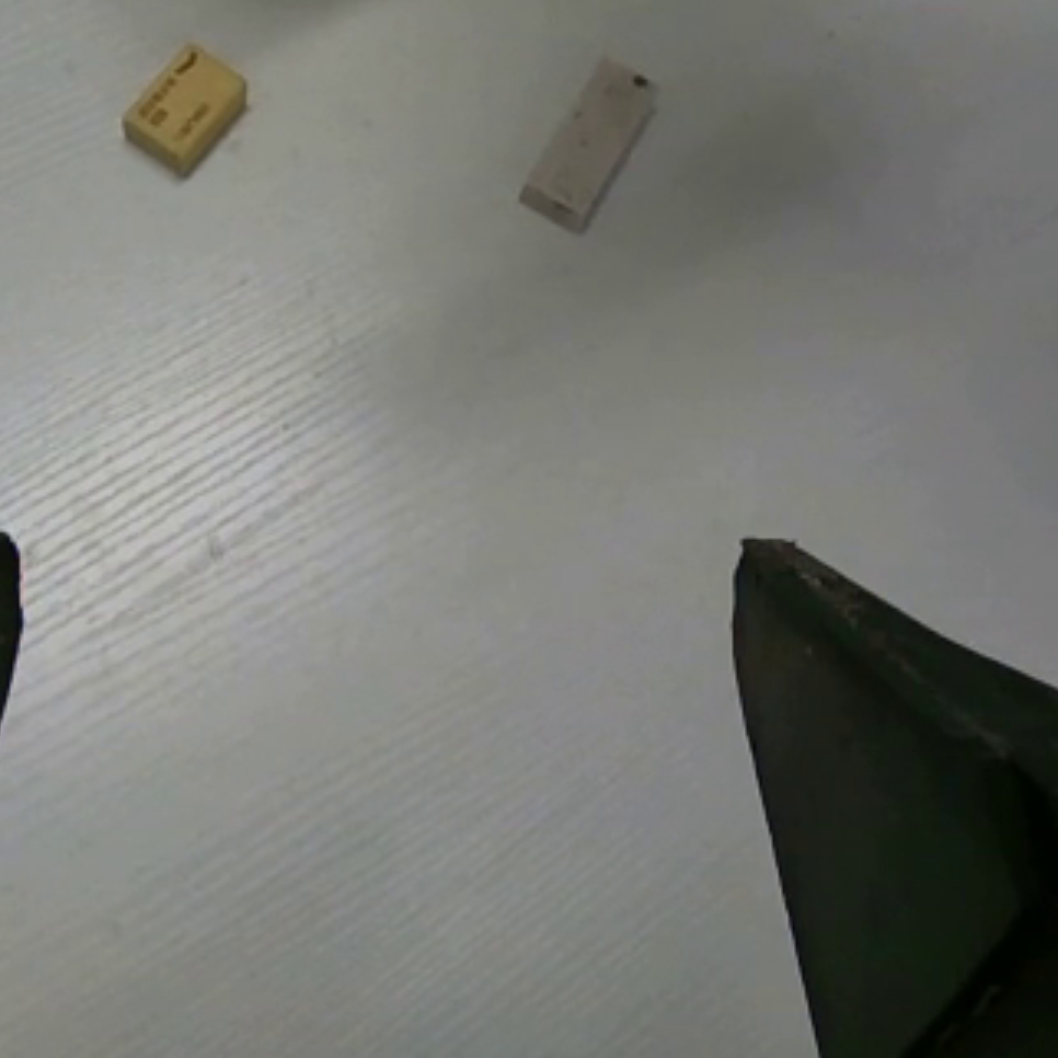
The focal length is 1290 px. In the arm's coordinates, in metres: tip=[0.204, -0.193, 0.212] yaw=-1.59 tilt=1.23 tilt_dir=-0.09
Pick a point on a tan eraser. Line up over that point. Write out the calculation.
Tan eraser: at (195, 96)
Going straight down, the gripper lands at: (257, 734)
Gap right in the picture ≈ -0.027 m
Gap up in the picture ≈ 0.180 m
Picture right, in the arm's axes = (cos(yaw), sin(yaw)) = (cos(-1.59), sin(-1.59)) = (-0.019, -1.000)
Picture up, in the arm's axes = (-sin(yaw), cos(yaw)) = (1.000, -0.019)
Move = gap right * picture right + gap up * picture up = -0.027 * (-0.019, -1.000) + 0.180 * (1.000, -0.019) = (0.181, 0.024) m
Target = tip + move = (0.204, -0.193) + (0.181, 0.024) = (0.385, -0.169) m
Distance to move = sqrt(0.181^2 + 0.024^2) = 0.183 m
Lined up before the move (within 0.02 m)? 0.183 >= 0.02, so no
